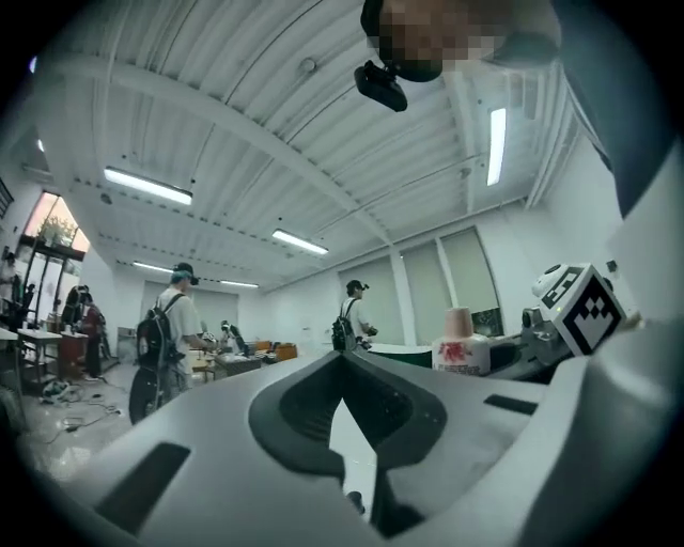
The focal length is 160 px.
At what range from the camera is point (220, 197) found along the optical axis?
6.234ft

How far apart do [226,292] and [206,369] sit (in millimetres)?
3709

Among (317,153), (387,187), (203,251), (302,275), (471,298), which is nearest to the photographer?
(317,153)

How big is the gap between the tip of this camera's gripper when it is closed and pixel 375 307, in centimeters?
390.4

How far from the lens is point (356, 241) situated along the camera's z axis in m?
3.83

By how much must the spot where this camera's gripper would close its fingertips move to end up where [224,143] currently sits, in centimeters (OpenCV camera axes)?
(-123.7, -144.2, 110.7)

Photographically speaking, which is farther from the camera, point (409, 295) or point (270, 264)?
point (270, 264)

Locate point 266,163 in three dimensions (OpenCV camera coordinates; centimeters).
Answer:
(-87.4, -130.2, 159.8)

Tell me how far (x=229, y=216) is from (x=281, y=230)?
97.8 cm

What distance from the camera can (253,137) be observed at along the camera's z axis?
112.7 cm

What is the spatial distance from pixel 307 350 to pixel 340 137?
4.61 m

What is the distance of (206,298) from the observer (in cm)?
478.7

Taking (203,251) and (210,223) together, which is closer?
(210,223)

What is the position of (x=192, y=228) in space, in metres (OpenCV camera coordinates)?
(-2.523, -0.786, 2.140)

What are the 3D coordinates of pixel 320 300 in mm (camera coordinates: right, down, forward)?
(-629, 813, 4842)

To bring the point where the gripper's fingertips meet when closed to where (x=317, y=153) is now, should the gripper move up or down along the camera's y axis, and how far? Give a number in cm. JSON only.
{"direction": "up", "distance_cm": 144.8}

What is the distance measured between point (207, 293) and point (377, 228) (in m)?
6.00

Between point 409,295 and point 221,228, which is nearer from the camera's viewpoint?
point 221,228

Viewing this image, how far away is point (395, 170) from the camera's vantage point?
1.93 m

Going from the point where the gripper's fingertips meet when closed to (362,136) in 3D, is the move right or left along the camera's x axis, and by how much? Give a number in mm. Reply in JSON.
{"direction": "right", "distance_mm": 231}

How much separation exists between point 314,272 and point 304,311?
4.338 feet

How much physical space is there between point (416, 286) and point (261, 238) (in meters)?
3.51

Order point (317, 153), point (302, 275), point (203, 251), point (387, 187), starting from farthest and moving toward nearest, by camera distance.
1. point (302, 275)
2. point (203, 251)
3. point (387, 187)
4. point (317, 153)

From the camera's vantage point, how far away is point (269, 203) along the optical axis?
224.9cm

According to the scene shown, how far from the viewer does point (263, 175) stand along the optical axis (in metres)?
1.75

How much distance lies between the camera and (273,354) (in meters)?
4.93

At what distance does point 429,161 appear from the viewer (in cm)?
176.3
